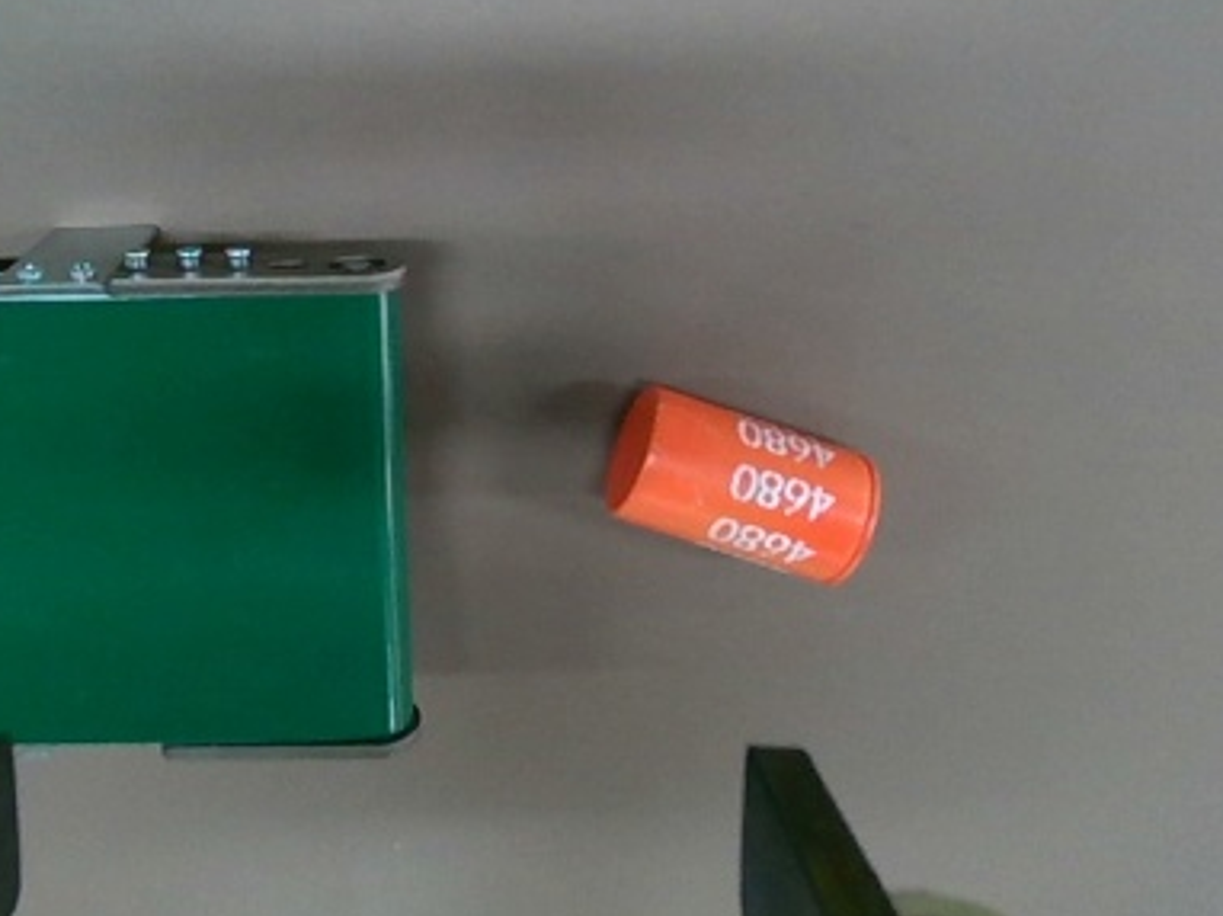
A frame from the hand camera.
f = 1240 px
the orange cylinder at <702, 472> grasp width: 5 cm
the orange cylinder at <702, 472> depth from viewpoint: 40 cm
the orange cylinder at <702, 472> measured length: 9 cm
